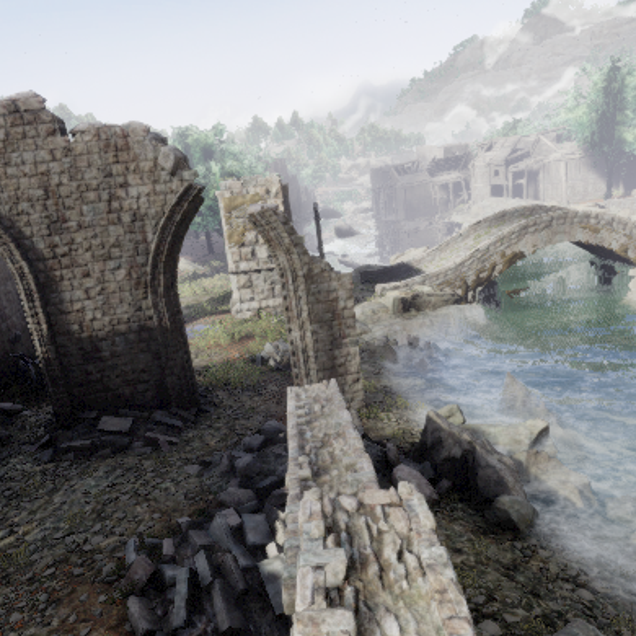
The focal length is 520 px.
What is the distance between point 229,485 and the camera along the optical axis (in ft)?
32.7

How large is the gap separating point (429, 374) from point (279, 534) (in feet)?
38.8

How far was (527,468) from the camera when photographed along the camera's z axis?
11.2 m

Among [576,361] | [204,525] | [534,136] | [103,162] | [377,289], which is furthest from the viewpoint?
[534,136]

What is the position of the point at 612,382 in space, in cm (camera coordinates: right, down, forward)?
(1063, 230, 1849)

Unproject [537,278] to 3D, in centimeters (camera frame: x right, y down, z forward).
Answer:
(1439, -264, 3354)

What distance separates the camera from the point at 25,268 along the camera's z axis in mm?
11652

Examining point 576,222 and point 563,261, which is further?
point 563,261

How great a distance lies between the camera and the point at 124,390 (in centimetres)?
1294

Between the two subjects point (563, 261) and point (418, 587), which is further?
point (563, 261)

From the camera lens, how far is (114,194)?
38.3 feet

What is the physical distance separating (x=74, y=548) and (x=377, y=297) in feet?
64.3

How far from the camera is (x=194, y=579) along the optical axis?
699cm

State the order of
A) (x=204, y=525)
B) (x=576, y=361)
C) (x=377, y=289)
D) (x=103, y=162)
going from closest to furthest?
(x=204, y=525), (x=103, y=162), (x=576, y=361), (x=377, y=289)

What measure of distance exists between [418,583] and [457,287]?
2472 cm

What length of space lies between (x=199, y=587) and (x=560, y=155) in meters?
60.5

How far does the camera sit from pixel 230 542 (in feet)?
24.7

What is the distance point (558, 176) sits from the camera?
56.9 metres

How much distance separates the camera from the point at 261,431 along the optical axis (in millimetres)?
11470

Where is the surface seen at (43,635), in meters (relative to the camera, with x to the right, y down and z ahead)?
(-3.41, 3.94, 6.74)

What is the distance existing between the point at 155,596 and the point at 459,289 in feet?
72.7

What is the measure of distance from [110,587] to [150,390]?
601cm
